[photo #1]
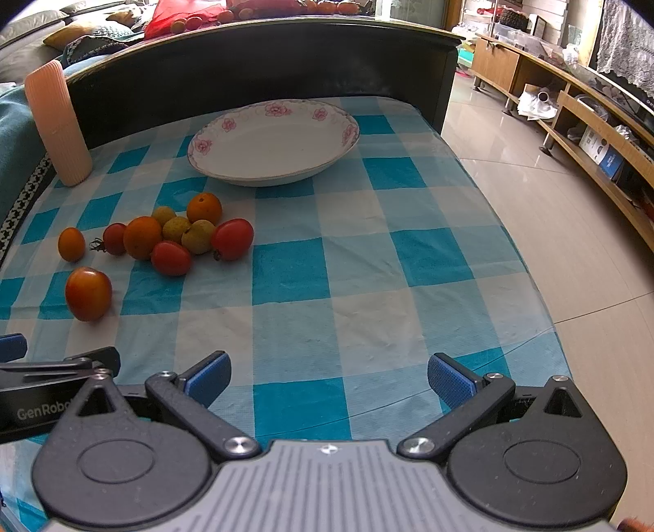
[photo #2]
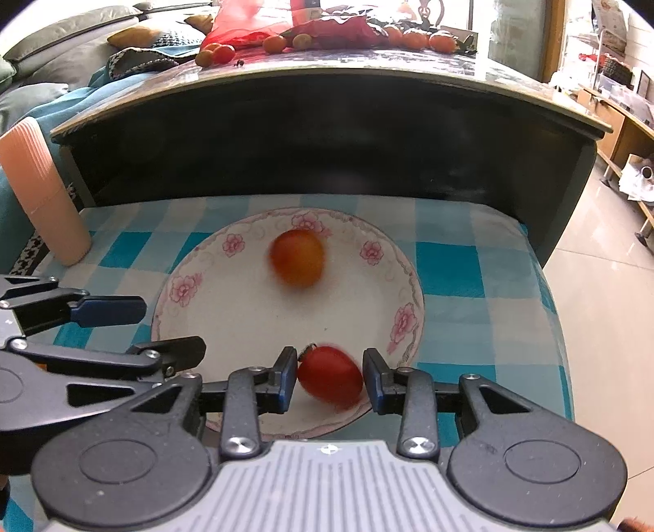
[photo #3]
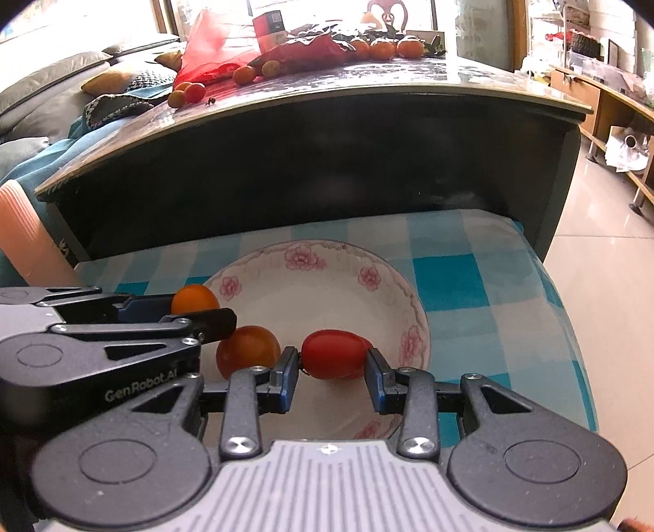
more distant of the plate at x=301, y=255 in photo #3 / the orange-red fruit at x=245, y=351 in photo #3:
The plate
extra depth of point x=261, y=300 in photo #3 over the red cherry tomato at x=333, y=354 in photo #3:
4.3in
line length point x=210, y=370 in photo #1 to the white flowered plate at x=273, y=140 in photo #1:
11.7in
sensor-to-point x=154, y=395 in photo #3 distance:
3.1in
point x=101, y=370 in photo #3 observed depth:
2.7in
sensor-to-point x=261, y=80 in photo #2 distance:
8.0in
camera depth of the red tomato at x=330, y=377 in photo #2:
5.1in
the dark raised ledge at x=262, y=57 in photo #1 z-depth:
12.7in
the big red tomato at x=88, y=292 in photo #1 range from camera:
6.8in
